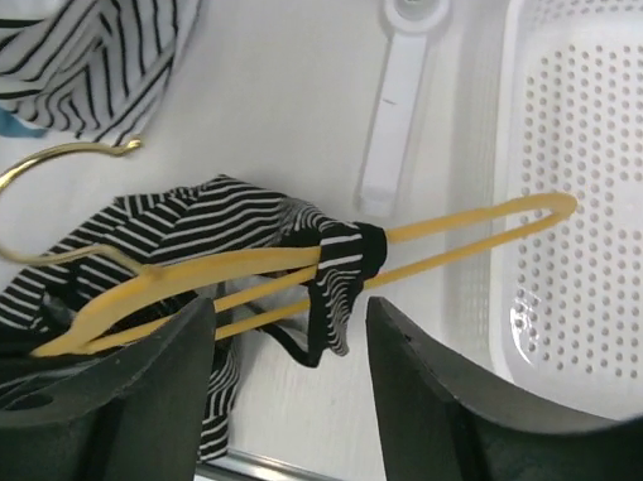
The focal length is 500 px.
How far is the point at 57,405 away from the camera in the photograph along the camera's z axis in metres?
0.068

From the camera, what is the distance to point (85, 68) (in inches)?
18.15

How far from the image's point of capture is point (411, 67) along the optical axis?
0.424 m

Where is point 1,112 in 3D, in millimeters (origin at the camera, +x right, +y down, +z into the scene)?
(-316, -126, 472)

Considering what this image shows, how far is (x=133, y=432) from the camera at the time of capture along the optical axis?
0.241 feet

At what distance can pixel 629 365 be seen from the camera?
390 mm

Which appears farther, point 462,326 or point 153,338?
point 462,326

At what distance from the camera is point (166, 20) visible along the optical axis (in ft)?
1.522

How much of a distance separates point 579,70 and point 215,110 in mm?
320

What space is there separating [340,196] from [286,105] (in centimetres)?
9.9

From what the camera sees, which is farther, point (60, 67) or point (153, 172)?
point (153, 172)

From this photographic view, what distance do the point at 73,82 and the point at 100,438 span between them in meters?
0.441

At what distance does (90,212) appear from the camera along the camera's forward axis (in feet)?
1.515

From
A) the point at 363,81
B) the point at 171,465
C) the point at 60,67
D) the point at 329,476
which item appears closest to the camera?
the point at 171,465

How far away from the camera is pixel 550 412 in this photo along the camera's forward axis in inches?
2.78

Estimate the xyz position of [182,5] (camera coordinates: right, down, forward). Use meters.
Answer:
(-0.133, -0.224, 0.464)

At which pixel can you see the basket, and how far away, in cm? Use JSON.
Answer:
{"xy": [605, 158], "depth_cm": 41.0}

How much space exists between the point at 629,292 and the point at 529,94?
180 millimetres
